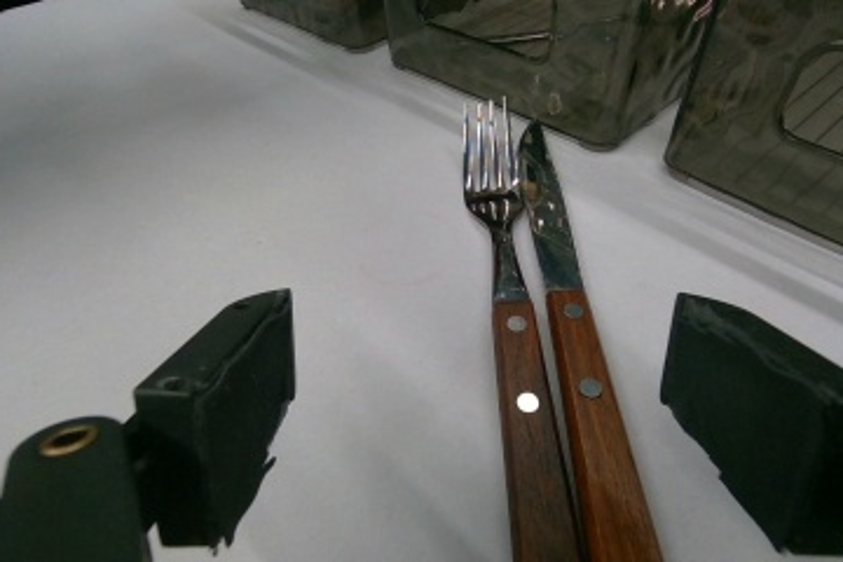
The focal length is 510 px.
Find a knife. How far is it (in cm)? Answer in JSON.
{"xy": [617, 521], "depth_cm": 11.4}
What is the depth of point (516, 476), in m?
0.124
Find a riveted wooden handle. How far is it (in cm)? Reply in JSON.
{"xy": [539, 509], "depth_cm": 11.7}
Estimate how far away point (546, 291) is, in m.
0.167
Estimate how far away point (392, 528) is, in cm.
12.5
